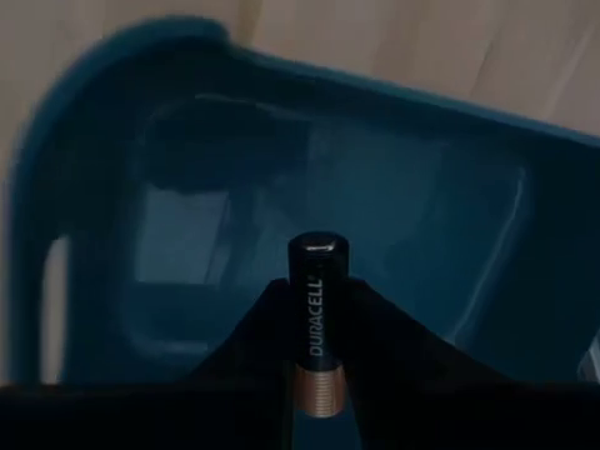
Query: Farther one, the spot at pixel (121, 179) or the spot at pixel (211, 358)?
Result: spot at pixel (121, 179)
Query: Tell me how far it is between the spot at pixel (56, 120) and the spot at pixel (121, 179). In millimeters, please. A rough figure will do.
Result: 27
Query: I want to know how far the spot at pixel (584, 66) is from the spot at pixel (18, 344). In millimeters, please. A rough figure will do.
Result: 266
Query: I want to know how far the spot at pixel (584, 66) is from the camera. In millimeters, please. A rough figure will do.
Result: 186
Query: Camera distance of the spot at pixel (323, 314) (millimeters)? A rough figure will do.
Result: 95
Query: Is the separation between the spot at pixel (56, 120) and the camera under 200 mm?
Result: Yes.
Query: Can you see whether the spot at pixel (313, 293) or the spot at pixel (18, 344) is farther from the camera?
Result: spot at pixel (18, 344)
